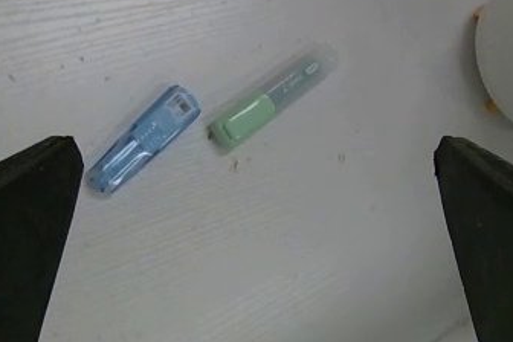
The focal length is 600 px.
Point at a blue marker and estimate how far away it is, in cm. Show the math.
Location: (176, 109)
Edges: (96, 188), (190, 94)
Size in pixels = √((190 - 96)² + (188 - 94)²) = 133 px
True size ≈ 8.4 cm
Distance from the camera = focal length · true size / size in pixels = 600 · 8.4 / 133 = 37.9 cm
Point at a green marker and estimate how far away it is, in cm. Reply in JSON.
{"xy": [264, 104], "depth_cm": 42.1}
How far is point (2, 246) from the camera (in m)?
0.11
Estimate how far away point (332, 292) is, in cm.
43.0
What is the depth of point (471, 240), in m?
0.13
